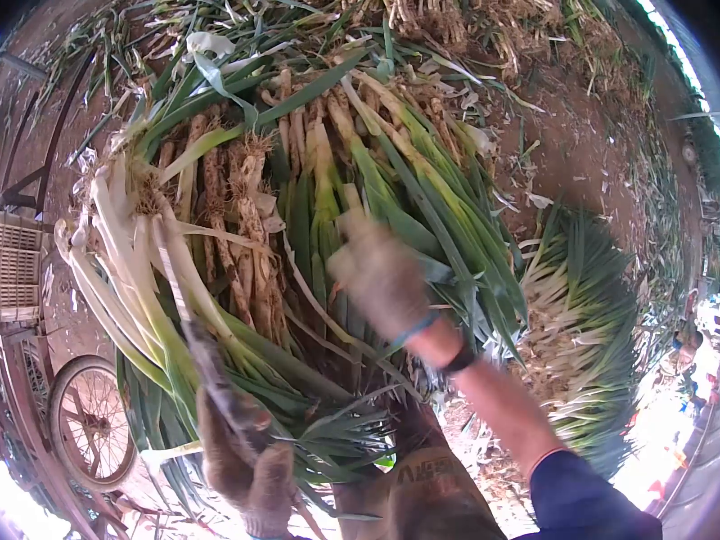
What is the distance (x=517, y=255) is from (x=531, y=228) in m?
0.693

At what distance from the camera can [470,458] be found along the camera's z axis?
1.396 metres

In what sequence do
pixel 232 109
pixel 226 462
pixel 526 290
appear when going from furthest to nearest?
pixel 526 290 > pixel 232 109 > pixel 226 462

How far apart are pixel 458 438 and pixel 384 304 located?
1565 mm

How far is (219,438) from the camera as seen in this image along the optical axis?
0.180m

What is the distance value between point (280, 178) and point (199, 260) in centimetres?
24.1

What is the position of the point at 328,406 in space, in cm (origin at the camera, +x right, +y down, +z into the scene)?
(-6.7, 30.0, 55.2)

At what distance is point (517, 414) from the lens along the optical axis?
26.4cm

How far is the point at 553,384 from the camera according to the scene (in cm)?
103.8

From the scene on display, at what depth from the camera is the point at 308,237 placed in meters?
0.552

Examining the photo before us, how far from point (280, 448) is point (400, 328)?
0.188m

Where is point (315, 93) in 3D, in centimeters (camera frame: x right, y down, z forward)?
(-9.5, -39.7, 52.3)

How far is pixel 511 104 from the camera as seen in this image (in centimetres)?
120.9

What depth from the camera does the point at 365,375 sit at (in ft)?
2.152

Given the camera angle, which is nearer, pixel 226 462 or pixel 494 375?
pixel 226 462

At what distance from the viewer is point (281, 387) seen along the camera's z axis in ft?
1.553

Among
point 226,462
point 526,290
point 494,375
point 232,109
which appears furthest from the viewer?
point 526,290

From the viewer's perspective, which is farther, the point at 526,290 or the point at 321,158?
the point at 526,290

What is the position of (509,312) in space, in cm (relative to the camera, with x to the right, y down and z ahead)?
(34.7, 9.5, 56.7)

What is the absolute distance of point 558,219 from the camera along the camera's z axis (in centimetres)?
126.8

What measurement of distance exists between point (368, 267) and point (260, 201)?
266 mm

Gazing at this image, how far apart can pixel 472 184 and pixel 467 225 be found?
0.669 ft

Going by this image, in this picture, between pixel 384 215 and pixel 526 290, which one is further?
pixel 526 290
